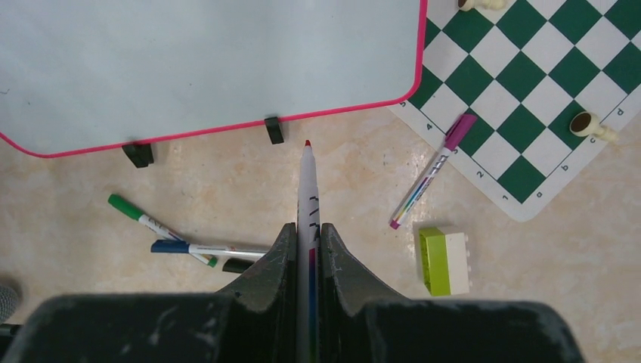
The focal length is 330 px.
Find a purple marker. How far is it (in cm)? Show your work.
Position in the image: (461, 126)
Edge pixels: (390, 225), (470, 115)
Size in the image = sqrt((470 - 390)^2 + (225 - 115)^2) = 136 px
True size: about 14.0 cm
Depth = focal length * true size / size in the image = 330 * 14.0 / 136 = 34.0 cm
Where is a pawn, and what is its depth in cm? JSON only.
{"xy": [586, 126], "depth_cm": 31.3}
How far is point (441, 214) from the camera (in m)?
0.354
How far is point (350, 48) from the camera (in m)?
0.270
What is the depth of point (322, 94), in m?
0.307
